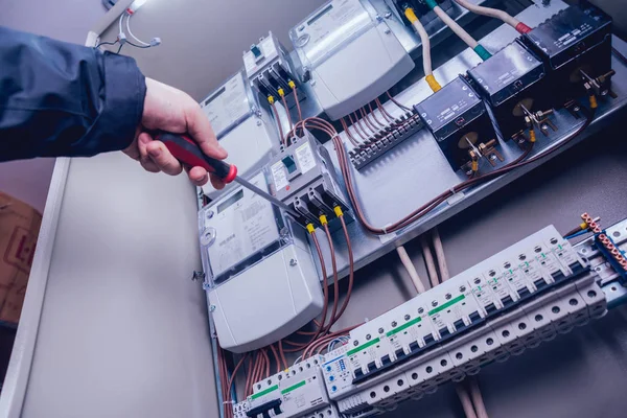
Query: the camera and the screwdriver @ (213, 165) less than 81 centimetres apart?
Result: yes
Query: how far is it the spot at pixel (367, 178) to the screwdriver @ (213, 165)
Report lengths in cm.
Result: approximately 25.4 centimetres
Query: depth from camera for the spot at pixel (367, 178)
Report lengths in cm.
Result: approximately 72.3 centimetres
